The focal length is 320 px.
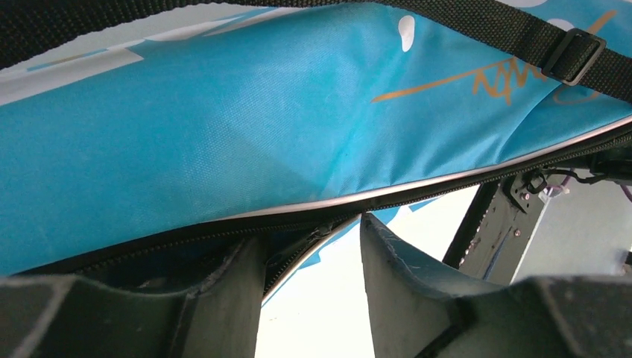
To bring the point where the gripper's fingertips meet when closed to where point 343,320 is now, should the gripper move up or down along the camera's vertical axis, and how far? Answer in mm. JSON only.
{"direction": "down", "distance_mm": 124}

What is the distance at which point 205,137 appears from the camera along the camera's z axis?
9.8 centimetres

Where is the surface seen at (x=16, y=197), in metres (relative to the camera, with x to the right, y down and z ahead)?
(-0.076, 0.004, 0.080)

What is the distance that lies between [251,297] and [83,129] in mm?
71

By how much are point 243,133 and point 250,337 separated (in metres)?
0.07

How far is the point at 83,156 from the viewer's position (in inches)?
3.37

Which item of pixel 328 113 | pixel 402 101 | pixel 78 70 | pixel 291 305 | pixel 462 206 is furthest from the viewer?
pixel 462 206

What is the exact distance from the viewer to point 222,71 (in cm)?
9.8

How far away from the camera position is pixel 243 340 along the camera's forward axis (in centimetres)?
9.6

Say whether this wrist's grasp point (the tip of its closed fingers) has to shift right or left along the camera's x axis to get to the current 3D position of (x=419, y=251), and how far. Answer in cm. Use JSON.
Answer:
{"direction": "right", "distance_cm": 3.3}

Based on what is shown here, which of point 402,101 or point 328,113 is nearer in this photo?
point 328,113

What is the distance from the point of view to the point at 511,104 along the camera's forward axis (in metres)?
0.16

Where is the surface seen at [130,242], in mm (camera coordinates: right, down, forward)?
(-53, 18, 90)

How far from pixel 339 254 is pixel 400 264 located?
0.23 m

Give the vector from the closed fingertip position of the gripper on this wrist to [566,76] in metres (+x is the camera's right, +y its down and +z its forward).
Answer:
(0.128, -0.070, 0.011)

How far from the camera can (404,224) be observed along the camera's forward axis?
1.138 feet

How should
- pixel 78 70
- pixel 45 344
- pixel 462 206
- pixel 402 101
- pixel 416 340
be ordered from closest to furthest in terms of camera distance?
pixel 45 344, pixel 416 340, pixel 78 70, pixel 402 101, pixel 462 206

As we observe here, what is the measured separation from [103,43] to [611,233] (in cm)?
84.9

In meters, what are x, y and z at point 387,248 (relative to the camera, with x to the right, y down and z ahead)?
(0.021, 0.021, 0.097)

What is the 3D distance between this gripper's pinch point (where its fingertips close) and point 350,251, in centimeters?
17.7

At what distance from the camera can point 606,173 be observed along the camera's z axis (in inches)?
14.70

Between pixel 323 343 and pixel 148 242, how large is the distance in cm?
26.8

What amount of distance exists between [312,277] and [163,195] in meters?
0.22

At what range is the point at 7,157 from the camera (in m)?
0.08

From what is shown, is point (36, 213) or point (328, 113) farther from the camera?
point (328, 113)

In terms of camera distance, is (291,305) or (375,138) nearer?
(375,138)

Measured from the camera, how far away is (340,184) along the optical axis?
0.419ft
